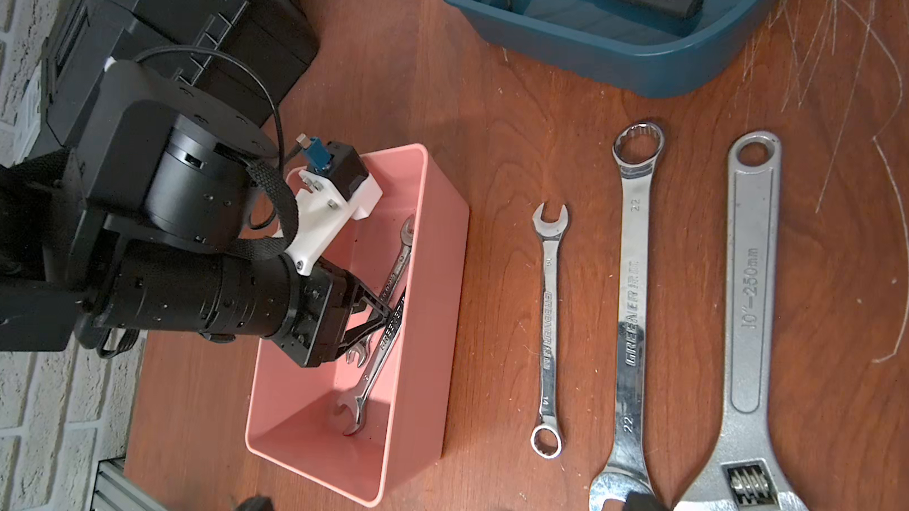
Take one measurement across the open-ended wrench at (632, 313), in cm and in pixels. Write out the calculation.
Real size ≈ 24.1 cm
Edge pixels: (620, 500), (646, 121)
Apparent size = √((646 - 620)² + (500 - 121)²) = 380 px
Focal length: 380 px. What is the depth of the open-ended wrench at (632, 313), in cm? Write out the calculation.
Depth = focal length · real size / apparent size = 380 · 24.1 / 380 = 24.1 cm
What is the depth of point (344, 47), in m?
0.46
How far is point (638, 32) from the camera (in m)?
0.28
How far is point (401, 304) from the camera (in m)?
0.35
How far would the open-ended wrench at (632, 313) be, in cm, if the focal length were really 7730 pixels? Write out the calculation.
Depth = focal length · real size / apparent size = 7730 · 24.1 / 380 = 490.2 cm
